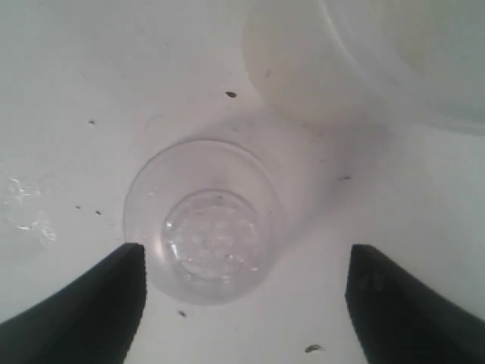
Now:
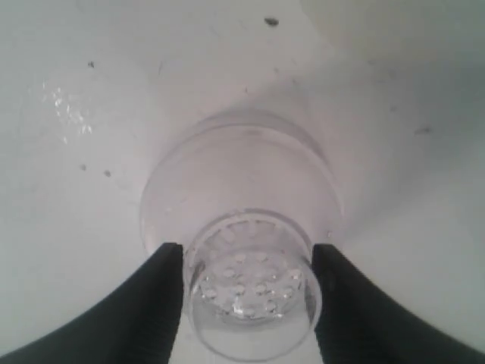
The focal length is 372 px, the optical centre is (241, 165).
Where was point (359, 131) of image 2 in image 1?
[295, 180]
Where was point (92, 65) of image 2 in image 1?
[89, 127]
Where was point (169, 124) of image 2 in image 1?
[148, 173]
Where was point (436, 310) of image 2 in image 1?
hidden
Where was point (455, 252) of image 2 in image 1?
hidden
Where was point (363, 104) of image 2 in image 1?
[296, 160]
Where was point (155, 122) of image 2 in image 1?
[137, 171]
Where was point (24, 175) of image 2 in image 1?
[18, 216]
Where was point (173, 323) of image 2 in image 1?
on the gripper
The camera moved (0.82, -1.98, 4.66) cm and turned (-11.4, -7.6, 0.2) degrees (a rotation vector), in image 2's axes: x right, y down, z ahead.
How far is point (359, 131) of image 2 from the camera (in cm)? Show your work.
Match in image 1: (295, 180)
Lens distortion: small
With the camera's turn undone = (295, 180) rotated by (11.4, 7.6, -0.2) degrees = (348, 104)
Parallax in y = 104 - 131 = -27 px
Pixels from centre = 104 - 165 = -61 px
Depth = (focal length * move down - pixels from centre * move ahead) / parallax = (372 * (-1.98) - (-61) * 4.66) / (-27) = (-736.56 - (-284.26)) / (-27) = -452.3 / (-27) = 16.8 cm
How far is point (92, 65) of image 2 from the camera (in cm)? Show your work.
Match in image 1: (89, 127)
Lens distortion: small
With the camera's turn undone = (89, 127) rotated by (11.4, 7.6, -0.2) degrees = (139, 53)
Parallax in x = 139 - 92 = 47 px
Pixels from centre = 139 - 241 = -102 px
Depth = (focal length * move right - pixels from centre * move ahead) / parallax = (372 * 0.82 - (-102) * 4.66) / 47 = (305.04 - (-475.32)) / 47 = 780.36 / 47 = 16.6 cm
